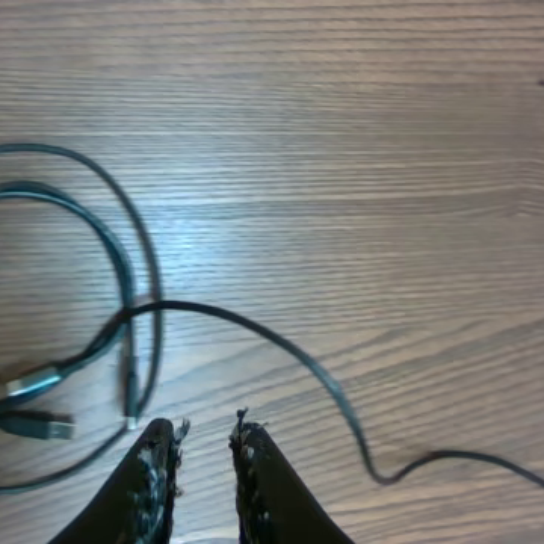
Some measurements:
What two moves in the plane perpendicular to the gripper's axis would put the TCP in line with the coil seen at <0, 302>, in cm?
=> To center the coil seen at <0, 302> on the tool axis, the gripper moves 12.2 cm to the left and 6.8 cm down.
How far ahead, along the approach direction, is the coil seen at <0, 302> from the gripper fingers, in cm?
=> About 17.6 cm.
